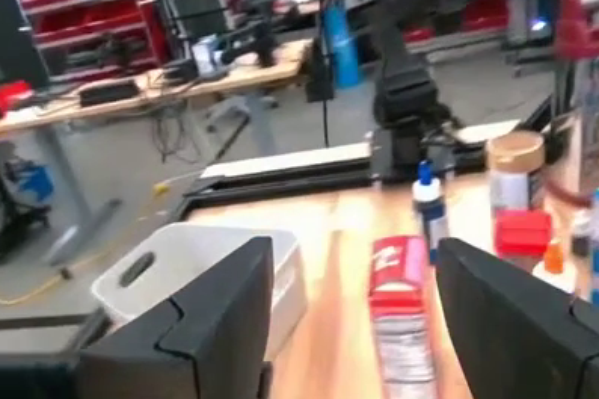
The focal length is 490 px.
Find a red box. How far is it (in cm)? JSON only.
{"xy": [397, 321], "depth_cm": 33.5}
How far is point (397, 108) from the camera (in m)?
0.693
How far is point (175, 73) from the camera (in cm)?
218.1
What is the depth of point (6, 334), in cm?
207.7
